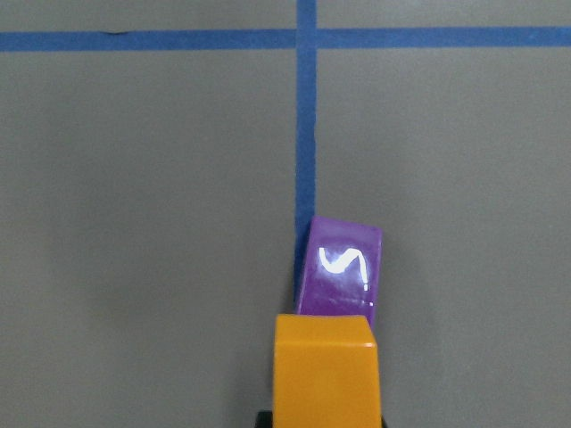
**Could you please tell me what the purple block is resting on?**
The purple block is resting on the grey surface, beside a blue line.

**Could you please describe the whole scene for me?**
A plain grey surface is crossed by blue lines that meet near the top of the view. A shiny purple block rests on the surface, and an orange block-like object at the bottom edge partly covers it from view.

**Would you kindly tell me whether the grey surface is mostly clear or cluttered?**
The grey surface is mostly clear.

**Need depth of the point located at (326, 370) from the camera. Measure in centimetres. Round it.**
12 cm

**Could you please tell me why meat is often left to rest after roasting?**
Resting lets the juices settle back through the meat, so less is lost when it is carved.

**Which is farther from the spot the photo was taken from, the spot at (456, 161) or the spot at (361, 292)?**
The spot at (456, 161)

